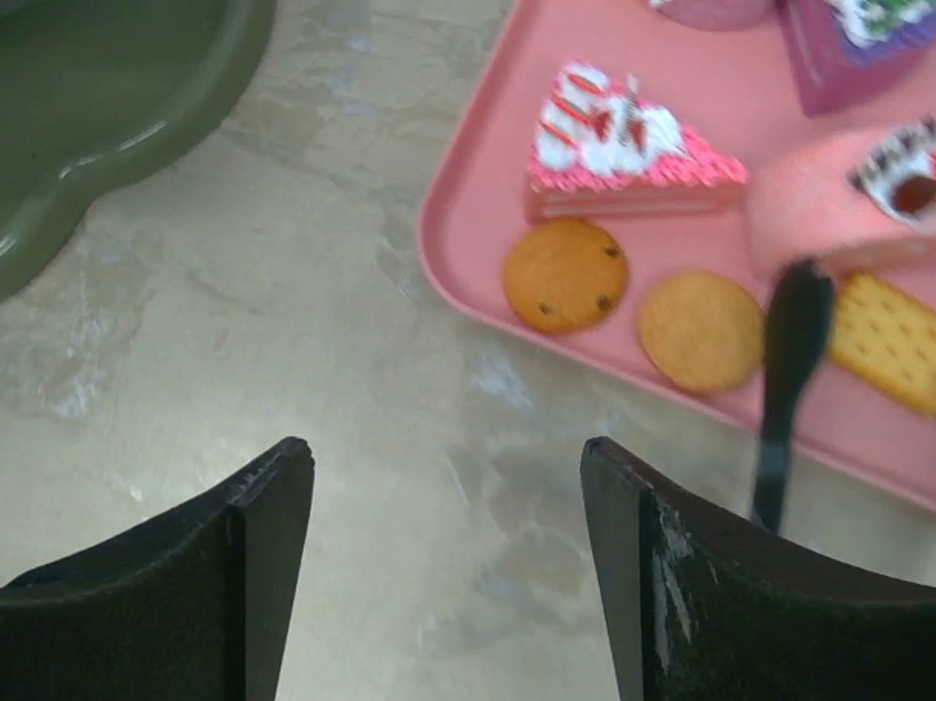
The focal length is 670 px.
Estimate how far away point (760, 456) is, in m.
0.22
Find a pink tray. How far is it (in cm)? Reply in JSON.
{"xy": [861, 432], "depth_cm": 22.7}
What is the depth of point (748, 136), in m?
0.24
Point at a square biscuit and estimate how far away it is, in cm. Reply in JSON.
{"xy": [896, 345], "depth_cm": 22.0}
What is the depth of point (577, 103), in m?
0.21
